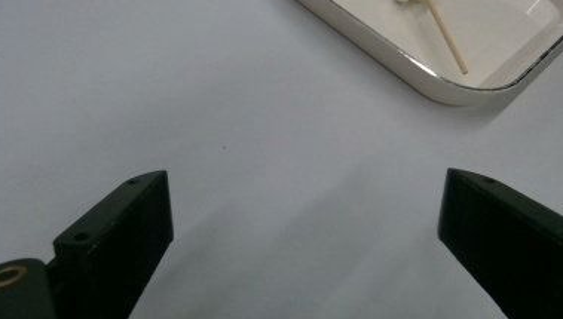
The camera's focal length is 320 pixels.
Find the depth of the point at [531, 196]. Use inches. Reply in plain English.

That's 5.6 inches.

depth of the point at [275, 165]
Use inches. Reply in plain English.

Approximately 5.4 inches.

How far is the point at [471, 103] from me, looking through this camera? Use inches. Reply in plain English.

I'd estimate 6.1 inches.

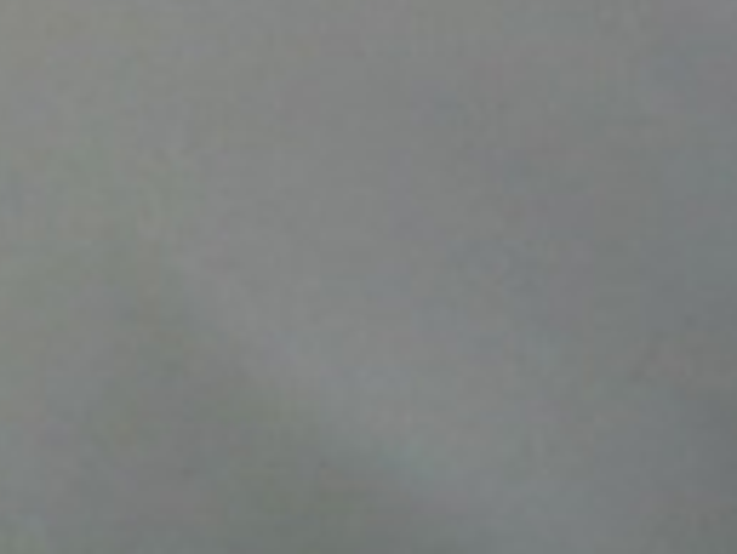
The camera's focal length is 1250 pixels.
Find the depth of the point at [122, 271]. Use inches. Reply in plain English.

That's 5.4 inches.

depth of the point at [448, 202]
Use inches. Reply in plain English.

Approximately 5.5 inches.

How far is the point at [482, 419] from me, looking through this camera? Use inches. Reply in plain English.

I'd estimate 5.0 inches.

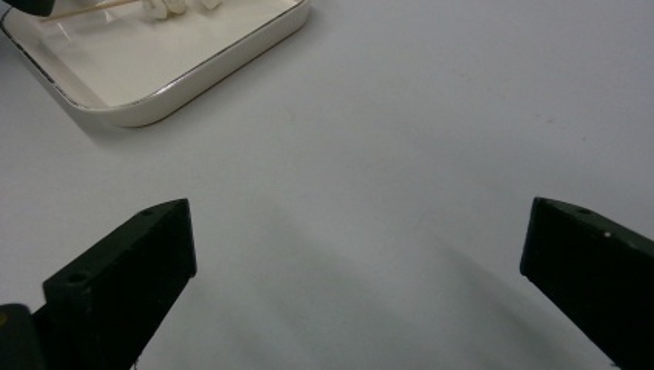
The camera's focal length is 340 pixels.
Find the depth of the point at [350, 242]. Use inches. Reply in plain English.

That's 4.8 inches.

depth of the point at [65, 65]
Use inches. Reply in plain English.

Approximately 7.7 inches.

How far is the point at [432, 94] from me, looking through this camera? Use inches. Reply in plain English.

I'd estimate 6.4 inches.

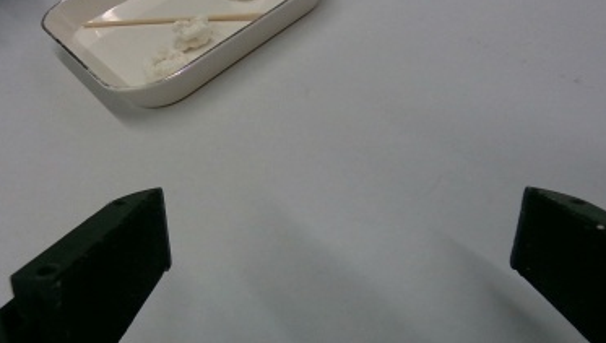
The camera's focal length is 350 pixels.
Find the depth of the point at [361, 104]. Use inches. Reply in plain English.

That's 6.3 inches.

depth of the point at [437, 143]
Use inches. Reply in plain English.

Approximately 5.5 inches.

How far is the point at [367, 325] from me, looking through this camera? Use inches. Reply in plain English.

I'd estimate 4.1 inches.

